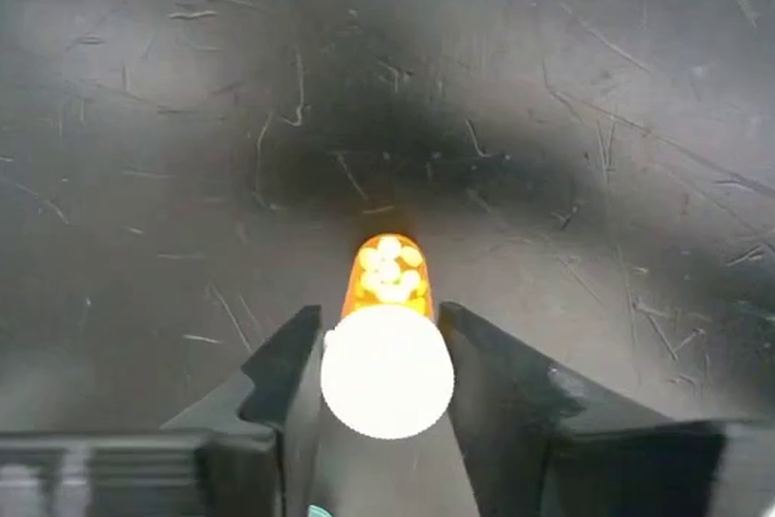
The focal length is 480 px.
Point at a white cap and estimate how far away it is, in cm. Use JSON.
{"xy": [387, 378], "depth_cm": 9.1}
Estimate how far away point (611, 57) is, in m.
0.128
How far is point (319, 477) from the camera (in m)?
0.187
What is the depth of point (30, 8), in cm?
14.5
